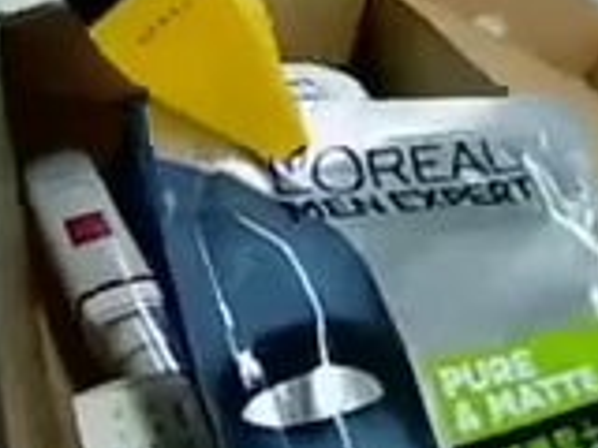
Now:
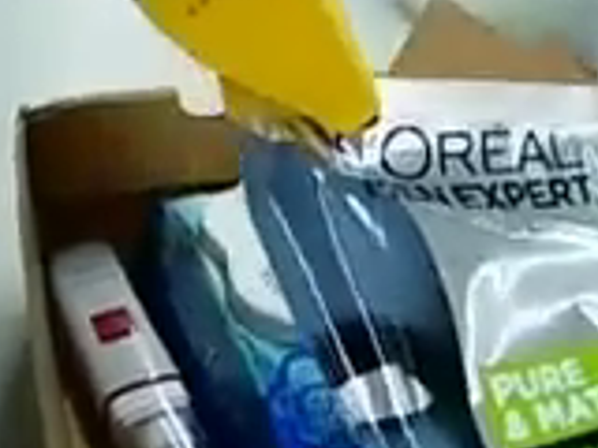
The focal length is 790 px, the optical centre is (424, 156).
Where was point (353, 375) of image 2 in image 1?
moved
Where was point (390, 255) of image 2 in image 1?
moved
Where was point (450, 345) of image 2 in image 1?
moved
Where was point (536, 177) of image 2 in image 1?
moved
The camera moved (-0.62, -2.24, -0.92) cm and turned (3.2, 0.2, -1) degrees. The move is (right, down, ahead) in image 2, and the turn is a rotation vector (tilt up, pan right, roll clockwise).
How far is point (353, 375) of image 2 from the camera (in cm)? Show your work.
Same point in image 1: it moved, so can't triangulate
Estimated depth ~ 13.9 cm
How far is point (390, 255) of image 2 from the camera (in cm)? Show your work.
Same point in image 1: it moved, so can't triangulate
Estimated depth ~ 14.9 cm
